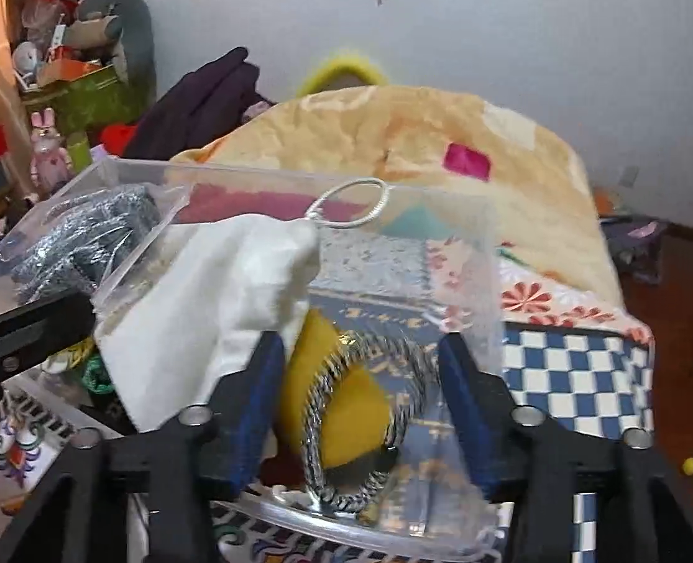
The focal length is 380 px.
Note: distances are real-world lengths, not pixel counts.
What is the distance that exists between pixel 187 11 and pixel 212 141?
3.497 feet

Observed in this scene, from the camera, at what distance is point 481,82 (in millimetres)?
1260

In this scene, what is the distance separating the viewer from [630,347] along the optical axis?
20.2 centimetres

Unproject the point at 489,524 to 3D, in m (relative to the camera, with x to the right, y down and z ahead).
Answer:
(0.036, 0.063, 0.079)

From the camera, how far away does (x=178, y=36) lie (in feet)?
4.315

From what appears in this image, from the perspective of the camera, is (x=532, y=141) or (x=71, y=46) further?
(x=71, y=46)

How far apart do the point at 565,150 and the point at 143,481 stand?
81.9 cm

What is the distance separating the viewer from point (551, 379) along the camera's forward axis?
189 millimetres

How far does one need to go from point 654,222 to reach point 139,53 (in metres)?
2.177

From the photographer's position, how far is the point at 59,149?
806 mm

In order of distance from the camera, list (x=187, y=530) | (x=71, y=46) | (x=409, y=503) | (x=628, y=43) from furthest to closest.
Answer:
1. (x=71, y=46)
2. (x=628, y=43)
3. (x=409, y=503)
4. (x=187, y=530)

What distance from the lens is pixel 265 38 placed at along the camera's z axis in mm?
1294

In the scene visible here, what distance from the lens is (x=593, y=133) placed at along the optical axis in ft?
4.160

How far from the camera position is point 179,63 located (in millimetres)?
1406

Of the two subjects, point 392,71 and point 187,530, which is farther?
point 392,71

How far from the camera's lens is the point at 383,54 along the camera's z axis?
1267mm

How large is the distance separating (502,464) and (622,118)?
5.639ft

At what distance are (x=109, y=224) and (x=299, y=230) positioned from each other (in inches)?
2.92

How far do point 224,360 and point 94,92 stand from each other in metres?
1.648

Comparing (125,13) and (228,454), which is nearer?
(228,454)

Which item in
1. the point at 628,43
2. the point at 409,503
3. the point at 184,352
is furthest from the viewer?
the point at 628,43

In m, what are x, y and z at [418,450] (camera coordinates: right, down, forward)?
(0.033, 0.080, 0.167)

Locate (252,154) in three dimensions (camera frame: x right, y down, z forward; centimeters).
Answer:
(-17.4, -22.9, 65.9)
